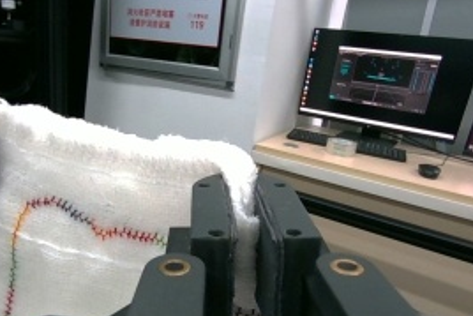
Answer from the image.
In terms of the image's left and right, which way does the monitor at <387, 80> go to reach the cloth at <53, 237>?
Left.
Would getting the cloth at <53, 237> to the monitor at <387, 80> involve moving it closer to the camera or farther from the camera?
Farther.
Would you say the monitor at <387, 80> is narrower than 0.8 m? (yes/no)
Yes.
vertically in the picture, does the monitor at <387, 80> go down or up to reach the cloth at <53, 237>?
Down.
